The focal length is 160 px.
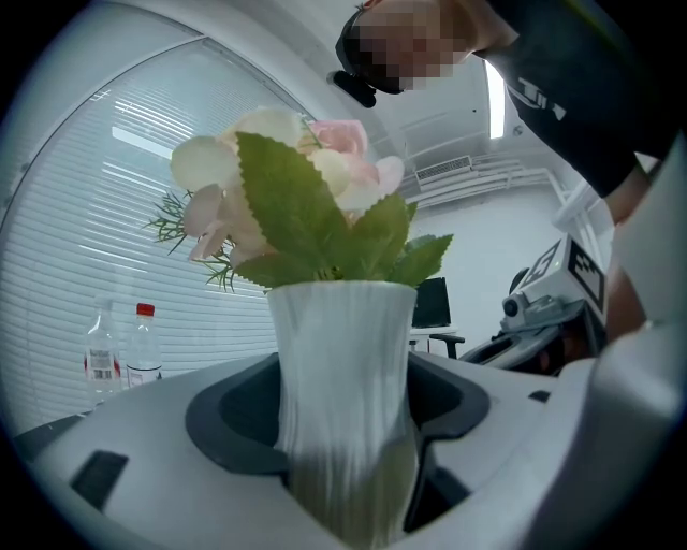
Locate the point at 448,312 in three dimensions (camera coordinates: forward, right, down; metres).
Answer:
(1.543, 1.120, 0.401)

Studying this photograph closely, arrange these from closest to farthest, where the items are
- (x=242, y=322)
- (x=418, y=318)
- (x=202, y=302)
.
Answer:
(x=202, y=302) < (x=242, y=322) < (x=418, y=318)

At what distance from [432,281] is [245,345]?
1806 mm

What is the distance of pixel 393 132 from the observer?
184.6cm

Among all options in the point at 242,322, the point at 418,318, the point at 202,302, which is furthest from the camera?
the point at 418,318

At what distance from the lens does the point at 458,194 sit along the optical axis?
209.0 cm

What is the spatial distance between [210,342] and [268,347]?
7.97 inches

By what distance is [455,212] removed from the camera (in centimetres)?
228.8

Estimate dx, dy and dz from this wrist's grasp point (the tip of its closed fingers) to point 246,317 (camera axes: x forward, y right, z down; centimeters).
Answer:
(37.2, -33.1, 8.8)

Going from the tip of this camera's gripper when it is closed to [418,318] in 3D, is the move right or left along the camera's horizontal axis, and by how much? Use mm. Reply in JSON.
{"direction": "right", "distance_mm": 807}

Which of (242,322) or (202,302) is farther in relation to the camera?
(242,322)

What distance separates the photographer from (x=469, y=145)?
171.3 cm

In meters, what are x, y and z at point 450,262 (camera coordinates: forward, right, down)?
(2.232, 1.640, -0.188)

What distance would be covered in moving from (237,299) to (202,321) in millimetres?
131

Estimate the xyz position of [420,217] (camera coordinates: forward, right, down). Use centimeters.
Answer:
(259.7, 133.7, -100.5)

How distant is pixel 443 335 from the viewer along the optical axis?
3.891 ft

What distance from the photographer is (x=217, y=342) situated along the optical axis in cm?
38.9

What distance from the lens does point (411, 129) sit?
174.8 centimetres

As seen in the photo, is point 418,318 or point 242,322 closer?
point 242,322

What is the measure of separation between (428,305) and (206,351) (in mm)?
1850

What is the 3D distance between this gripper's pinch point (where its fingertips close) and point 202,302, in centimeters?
49.4

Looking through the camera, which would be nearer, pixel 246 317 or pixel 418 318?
pixel 246 317

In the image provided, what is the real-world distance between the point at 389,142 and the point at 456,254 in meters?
2.00

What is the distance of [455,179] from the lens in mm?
2077

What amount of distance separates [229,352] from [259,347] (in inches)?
4.16

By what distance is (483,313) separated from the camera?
1.87 metres
